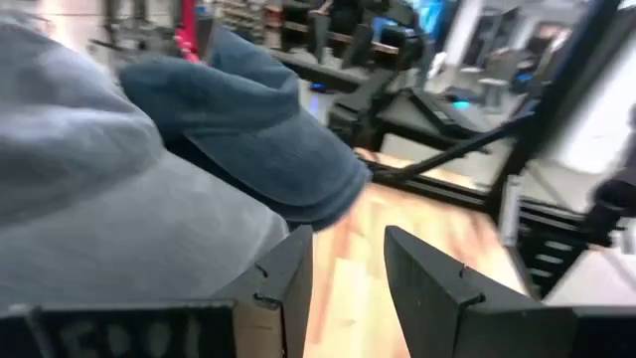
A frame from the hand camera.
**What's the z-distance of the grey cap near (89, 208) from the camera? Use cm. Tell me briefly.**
Around 15.1 centimetres.

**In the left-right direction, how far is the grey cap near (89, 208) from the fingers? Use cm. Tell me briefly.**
Approximately 11.9 centimetres left.

